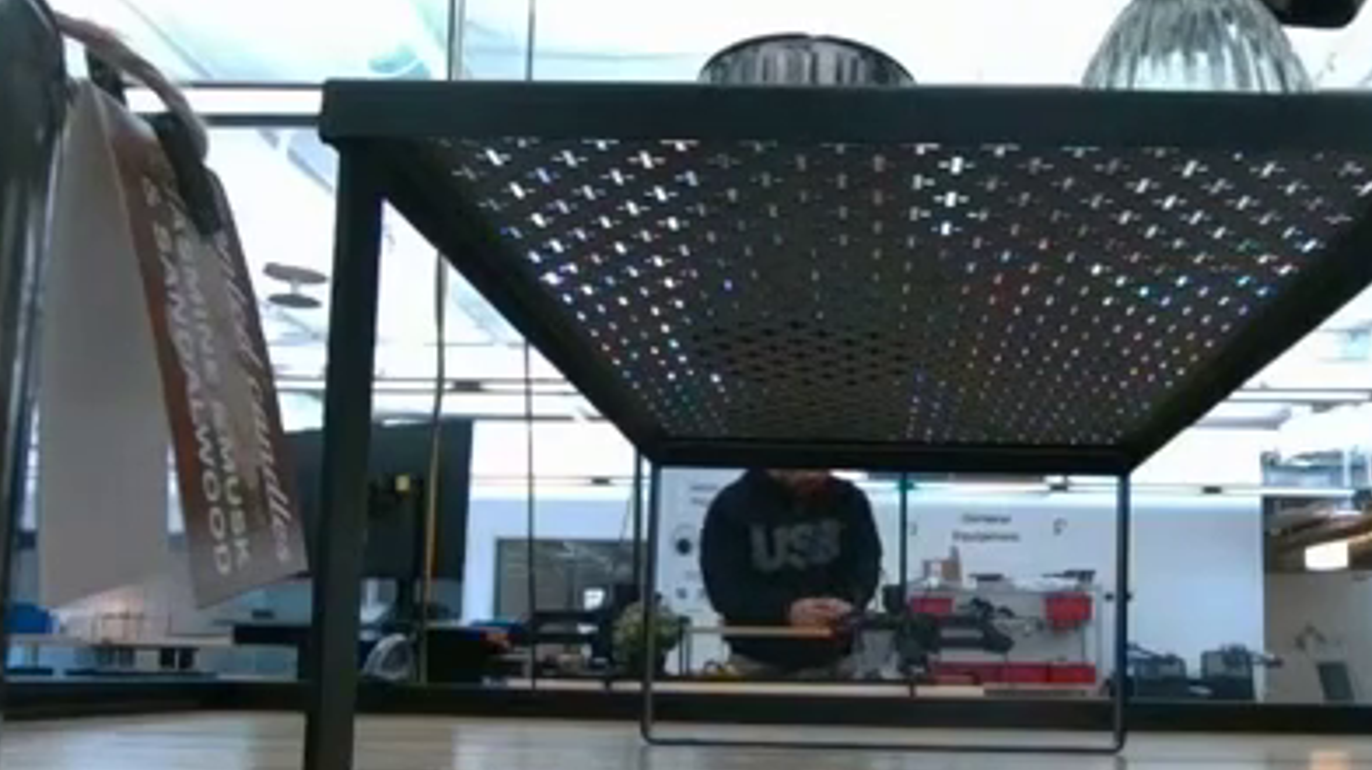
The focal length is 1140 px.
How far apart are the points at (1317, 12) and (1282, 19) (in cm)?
1.2
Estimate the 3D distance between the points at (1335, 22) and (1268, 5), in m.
0.025
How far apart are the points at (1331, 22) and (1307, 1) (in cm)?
1.4
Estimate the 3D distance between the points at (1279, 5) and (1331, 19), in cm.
2.0
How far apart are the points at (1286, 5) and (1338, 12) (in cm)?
2.0
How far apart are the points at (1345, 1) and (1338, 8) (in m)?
0.004
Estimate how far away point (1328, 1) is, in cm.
39.3
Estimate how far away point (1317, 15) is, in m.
0.391
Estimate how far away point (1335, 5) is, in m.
0.383
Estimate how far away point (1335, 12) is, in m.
0.385
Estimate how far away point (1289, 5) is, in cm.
39.7
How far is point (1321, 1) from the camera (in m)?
0.394
